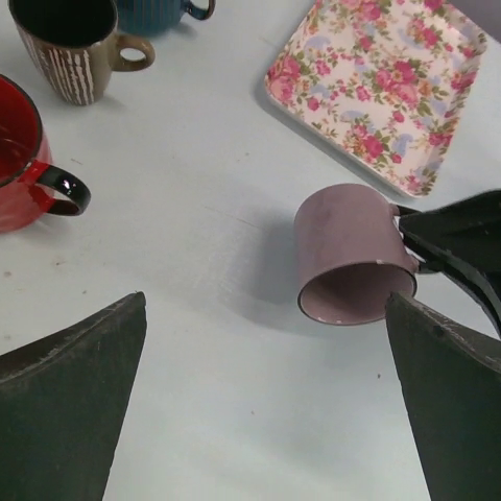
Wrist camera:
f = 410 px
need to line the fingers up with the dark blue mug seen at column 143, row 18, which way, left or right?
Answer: Left
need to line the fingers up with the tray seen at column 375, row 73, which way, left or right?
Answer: Right
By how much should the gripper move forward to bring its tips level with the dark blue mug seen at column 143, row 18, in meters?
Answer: 0.316m
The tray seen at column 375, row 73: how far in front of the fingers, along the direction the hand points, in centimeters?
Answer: 38.5cm
